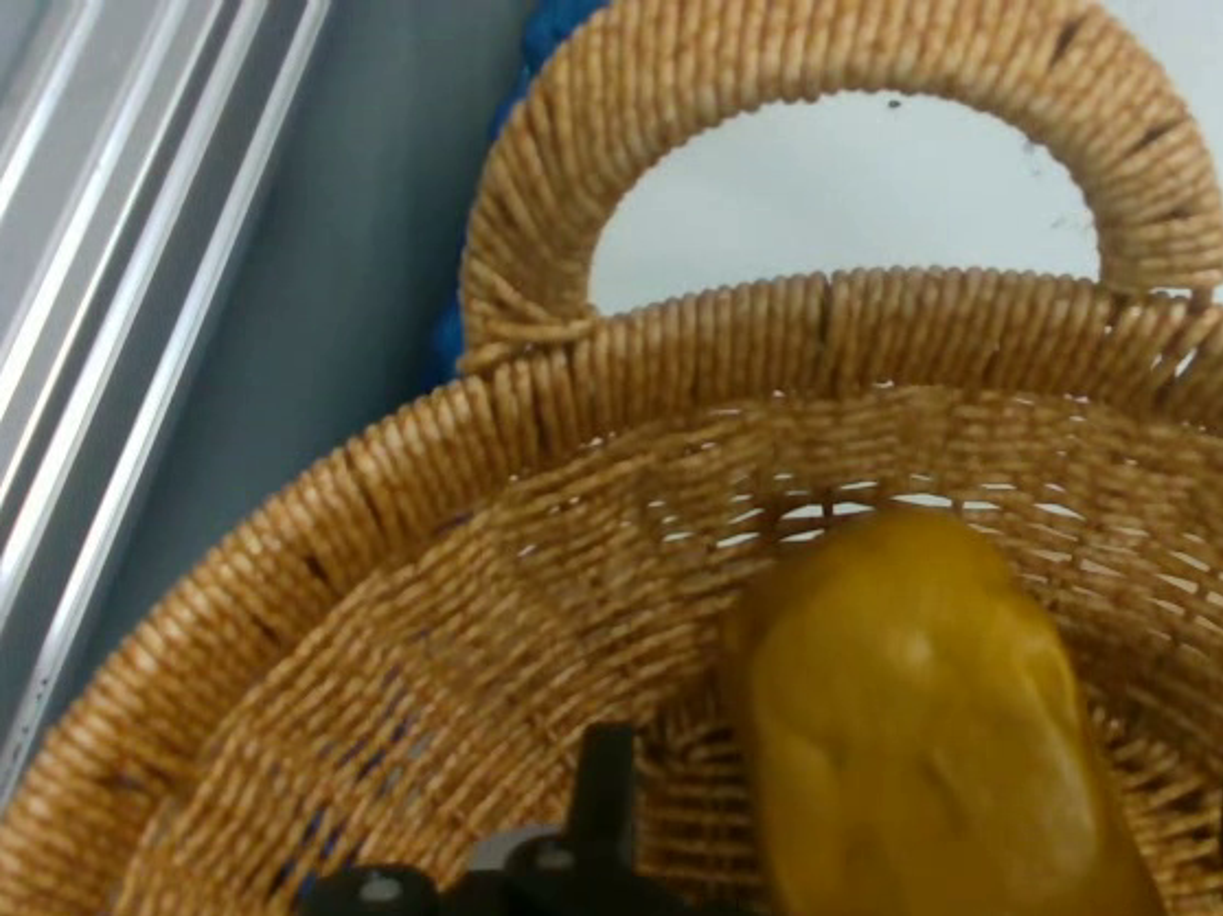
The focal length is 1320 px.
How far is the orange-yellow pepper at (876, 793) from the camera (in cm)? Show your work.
Actual span ≈ 5.0 cm
Opposite edges: (756, 839), (1088, 713)
Apparent span = sqrt((1088 - 756)^2 + (839 - 713)^2) = 355 px
Distance = focal length * actual span / apparent span = 1320 * 5.0 / 355 = 18.6 cm
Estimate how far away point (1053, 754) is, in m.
0.181
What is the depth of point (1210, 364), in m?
0.185
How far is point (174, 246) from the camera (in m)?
0.363
